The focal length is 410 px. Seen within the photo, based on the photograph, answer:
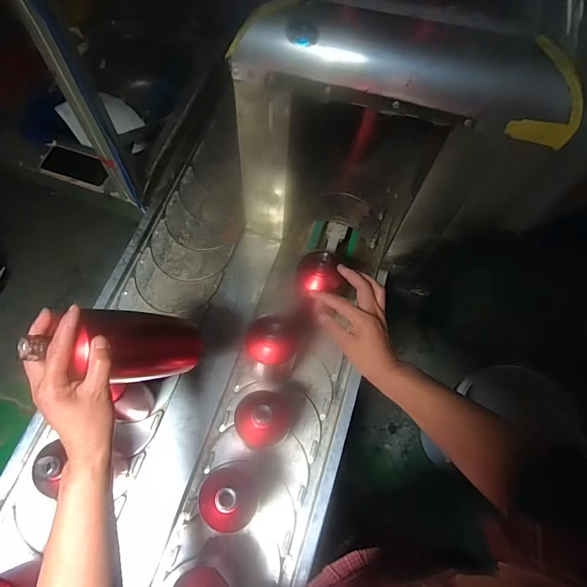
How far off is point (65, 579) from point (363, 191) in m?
0.892

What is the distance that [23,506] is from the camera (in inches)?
25.14

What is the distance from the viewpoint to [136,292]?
0.821 metres

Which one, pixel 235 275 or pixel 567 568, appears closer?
pixel 235 275

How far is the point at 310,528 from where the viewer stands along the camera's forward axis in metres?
0.653

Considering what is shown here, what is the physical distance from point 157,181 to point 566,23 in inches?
30.85

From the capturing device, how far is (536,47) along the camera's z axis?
0.489 metres

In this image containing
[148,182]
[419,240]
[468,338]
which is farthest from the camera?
[468,338]

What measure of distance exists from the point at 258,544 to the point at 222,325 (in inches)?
15.37

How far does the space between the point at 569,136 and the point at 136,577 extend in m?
0.847

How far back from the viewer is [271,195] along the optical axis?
75.7 cm

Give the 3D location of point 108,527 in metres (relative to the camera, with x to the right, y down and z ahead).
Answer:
(-0.179, 0.227, 0.372)

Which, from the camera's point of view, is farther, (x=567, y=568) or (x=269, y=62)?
(x=567, y=568)

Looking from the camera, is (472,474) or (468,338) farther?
(468,338)

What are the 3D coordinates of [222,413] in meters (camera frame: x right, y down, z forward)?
(-0.132, 0.222, 0.735)

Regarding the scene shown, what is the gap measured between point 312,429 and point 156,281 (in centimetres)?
43.6

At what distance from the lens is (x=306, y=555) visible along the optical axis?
0.623 meters

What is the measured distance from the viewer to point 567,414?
1261mm

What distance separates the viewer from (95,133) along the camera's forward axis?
2.535ft

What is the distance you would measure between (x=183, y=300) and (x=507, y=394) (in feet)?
3.748

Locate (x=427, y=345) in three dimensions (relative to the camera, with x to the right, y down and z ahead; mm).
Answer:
(501, 200, 1558)

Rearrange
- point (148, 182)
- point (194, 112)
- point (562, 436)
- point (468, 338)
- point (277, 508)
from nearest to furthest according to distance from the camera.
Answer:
point (277, 508)
point (148, 182)
point (194, 112)
point (562, 436)
point (468, 338)

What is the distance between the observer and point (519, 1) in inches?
20.73
